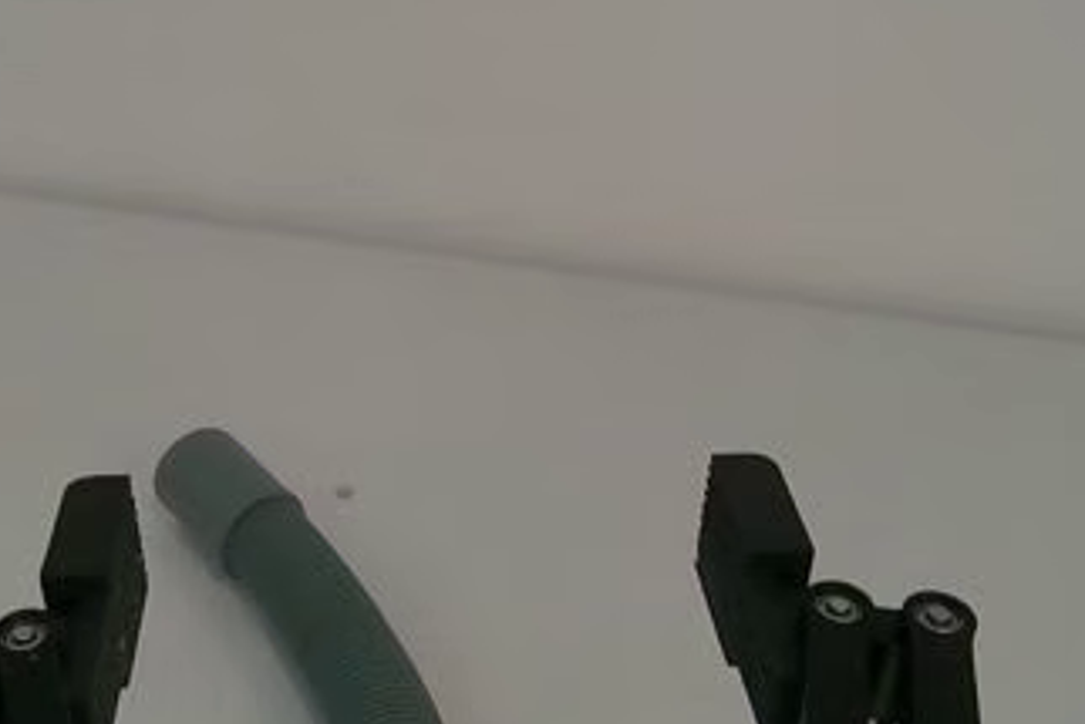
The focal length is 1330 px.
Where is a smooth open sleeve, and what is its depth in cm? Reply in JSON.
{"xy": [220, 486], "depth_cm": 32.8}
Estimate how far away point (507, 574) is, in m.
0.34
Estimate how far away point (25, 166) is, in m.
0.55
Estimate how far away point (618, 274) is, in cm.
48.9
